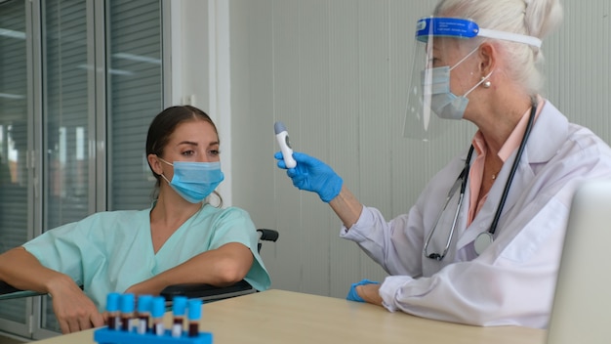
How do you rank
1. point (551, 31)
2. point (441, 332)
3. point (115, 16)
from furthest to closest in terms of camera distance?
point (115, 16) → point (551, 31) → point (441, 332)

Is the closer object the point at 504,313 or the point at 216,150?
the point at 504,313

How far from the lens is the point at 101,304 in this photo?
1.79m

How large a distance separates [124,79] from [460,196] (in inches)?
96.0

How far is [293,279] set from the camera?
2711 mm

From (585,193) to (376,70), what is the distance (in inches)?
77.6

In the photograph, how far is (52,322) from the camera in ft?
11.5

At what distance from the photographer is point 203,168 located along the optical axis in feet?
6.29

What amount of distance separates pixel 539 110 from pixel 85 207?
2.83 metres

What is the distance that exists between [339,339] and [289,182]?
5.88ft

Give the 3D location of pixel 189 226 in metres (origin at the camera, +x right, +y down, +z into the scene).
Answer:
(-0.39, 0.18, 1.88)

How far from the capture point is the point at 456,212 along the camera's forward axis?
1.46 metres

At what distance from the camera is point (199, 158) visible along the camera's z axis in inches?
76.1

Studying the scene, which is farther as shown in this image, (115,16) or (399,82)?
(115,16)

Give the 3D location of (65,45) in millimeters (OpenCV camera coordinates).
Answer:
(-1513, -798, 3547)

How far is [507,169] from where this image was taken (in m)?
1.36

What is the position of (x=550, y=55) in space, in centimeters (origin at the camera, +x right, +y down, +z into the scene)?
(85, -40, 193)

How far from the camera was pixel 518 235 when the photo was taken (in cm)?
107

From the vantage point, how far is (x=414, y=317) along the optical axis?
1.12 m

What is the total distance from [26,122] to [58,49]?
54 cm

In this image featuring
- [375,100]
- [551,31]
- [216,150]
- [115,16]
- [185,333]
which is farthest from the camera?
[115,16]

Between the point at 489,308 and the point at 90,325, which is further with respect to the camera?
the point at 90,325

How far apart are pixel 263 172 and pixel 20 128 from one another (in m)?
1.95
